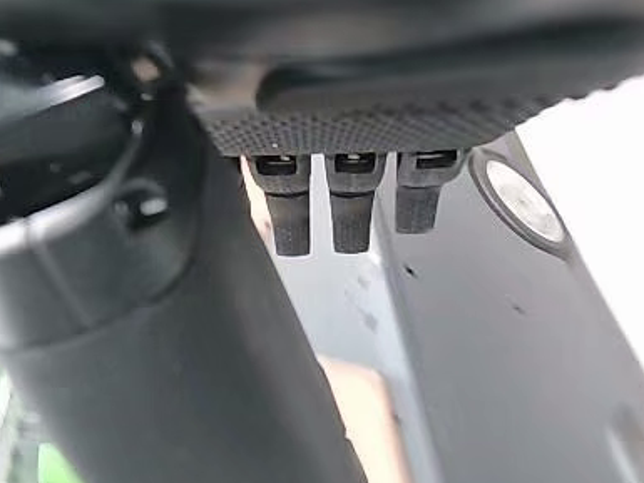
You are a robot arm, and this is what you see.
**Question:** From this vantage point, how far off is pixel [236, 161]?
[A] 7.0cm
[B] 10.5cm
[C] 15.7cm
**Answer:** [B]

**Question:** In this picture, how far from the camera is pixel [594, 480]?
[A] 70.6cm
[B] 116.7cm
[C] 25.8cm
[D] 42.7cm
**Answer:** [D]

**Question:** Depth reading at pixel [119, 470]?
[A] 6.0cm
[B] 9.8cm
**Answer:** [A]

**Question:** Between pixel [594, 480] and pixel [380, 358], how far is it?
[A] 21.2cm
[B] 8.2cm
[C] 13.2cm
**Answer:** [A]

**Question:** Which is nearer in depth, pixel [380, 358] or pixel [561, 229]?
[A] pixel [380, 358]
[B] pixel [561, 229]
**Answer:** [A]

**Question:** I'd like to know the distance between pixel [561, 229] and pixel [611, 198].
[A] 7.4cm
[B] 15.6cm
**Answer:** [A]

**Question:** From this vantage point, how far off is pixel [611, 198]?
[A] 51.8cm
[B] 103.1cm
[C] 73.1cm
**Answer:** [C]

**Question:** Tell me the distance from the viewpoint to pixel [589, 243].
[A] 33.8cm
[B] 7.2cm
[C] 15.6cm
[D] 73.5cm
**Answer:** [D]

